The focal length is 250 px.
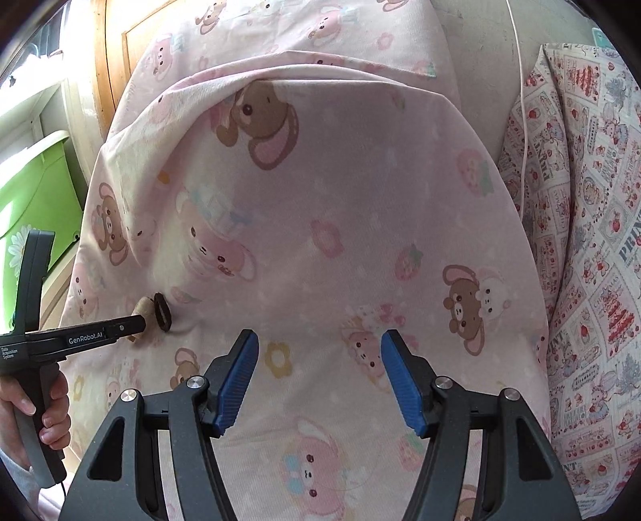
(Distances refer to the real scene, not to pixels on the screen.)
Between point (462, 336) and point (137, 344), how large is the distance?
343 millimetres

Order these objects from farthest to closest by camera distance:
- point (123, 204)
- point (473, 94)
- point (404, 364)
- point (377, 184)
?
point (473, 94), point (123, 204), point (377, 184), point (404, 364)

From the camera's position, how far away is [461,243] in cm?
16.3

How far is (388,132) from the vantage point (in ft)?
0.368

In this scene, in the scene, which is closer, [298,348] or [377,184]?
[377,184]

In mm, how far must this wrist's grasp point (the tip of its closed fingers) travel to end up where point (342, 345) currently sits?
86

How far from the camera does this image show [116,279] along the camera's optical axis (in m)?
0.230

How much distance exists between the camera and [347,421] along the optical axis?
0.521ft

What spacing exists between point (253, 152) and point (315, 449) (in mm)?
196

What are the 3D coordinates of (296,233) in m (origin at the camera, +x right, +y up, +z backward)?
(-0.015, 0.023, -0.153)

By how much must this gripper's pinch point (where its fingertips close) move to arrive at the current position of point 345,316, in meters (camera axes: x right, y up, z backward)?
(0.020, -0.002, -0.071)

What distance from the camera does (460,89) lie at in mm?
202

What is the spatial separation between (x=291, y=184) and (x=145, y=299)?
0.717ft

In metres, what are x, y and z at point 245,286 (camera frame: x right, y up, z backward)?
(-0.061, -0.013, -0.193)

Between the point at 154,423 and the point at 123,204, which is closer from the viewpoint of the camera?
the point at 154,423

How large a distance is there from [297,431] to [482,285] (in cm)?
19.2

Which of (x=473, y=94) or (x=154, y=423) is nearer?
(x=154, y=423)

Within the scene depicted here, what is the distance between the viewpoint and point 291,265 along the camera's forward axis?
172 millimetres

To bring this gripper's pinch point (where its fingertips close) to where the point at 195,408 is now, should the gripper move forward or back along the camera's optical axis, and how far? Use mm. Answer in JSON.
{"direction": "back", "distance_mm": 67}

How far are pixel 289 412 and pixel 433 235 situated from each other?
170mm

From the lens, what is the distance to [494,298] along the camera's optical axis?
7.15 inches

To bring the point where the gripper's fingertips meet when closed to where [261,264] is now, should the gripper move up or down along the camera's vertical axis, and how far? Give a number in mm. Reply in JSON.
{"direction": "up", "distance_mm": 40}

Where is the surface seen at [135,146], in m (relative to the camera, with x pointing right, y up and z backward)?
(-0.129, 0.085, -0.118)

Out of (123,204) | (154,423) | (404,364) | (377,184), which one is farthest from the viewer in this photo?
(123,204)

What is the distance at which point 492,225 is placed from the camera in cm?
14.9

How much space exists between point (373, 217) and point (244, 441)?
185 millimetres

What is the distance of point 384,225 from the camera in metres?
0.149
